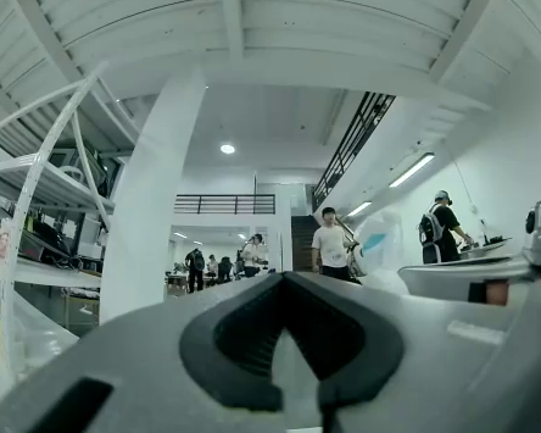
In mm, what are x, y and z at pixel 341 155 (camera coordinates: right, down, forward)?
(1835, -1528, 4338)

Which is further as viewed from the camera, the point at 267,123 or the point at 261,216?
the point at 261,216

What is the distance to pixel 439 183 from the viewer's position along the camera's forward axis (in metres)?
2.642

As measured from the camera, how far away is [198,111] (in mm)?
1235

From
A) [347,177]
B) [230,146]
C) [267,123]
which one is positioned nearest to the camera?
[347,177]

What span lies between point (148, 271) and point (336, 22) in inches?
83.80

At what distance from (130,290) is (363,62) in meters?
2.333

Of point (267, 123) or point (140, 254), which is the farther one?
point (267, 123)

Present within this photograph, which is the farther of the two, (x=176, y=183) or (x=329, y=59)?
(x=329, y=59)

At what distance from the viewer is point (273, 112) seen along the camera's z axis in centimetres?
499.8

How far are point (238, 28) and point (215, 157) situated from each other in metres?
5.799

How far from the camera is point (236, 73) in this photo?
1.226 metres

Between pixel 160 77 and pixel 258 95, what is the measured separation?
149.65 inches

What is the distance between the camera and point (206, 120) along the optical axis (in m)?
5.134

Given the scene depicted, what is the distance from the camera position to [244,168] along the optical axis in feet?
21.934

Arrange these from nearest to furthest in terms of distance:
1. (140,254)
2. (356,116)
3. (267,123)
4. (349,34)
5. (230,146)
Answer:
(140,254) < (349,34) < (356,116) < (267,123) < (230,146)

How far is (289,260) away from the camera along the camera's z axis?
2.631 meters

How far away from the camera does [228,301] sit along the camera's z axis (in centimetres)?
7.9

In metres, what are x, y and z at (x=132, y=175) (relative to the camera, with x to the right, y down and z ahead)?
(-0.739, -0.196, 0.834)

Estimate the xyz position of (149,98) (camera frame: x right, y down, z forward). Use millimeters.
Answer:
(-3102, -2844, 3542)

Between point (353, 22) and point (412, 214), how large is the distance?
12.321ft

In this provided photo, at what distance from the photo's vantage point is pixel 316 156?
636.7 centimetres

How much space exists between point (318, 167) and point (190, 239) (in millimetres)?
5273
